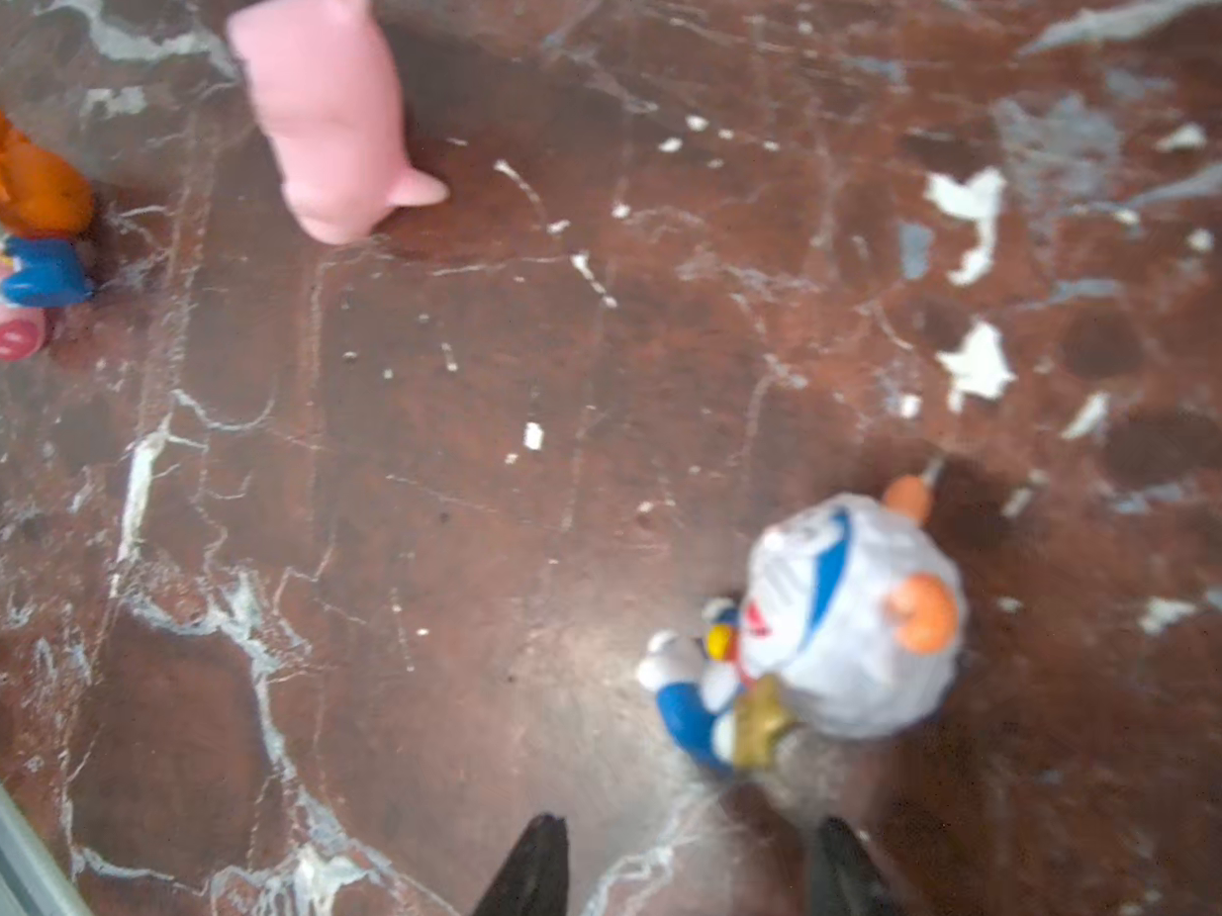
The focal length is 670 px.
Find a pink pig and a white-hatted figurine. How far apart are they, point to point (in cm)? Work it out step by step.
Pink pig: pixel (327, 103), depth: about 12.2 cm
White-hatted figurine: pixel (851, 627), depth: about 8.1 cm
Difference across the image: about 11.7 cm
Depth difference = 12.2 - 8.1 = 4.1 cm
Straight-line distance = sqrt(difference across the image^2 + depth difference^2) = sqrt(11.7^2 + 4.1^2) = 12.4 cm
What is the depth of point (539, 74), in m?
0.141
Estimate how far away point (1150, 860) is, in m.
0.091
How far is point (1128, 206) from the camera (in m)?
0.095
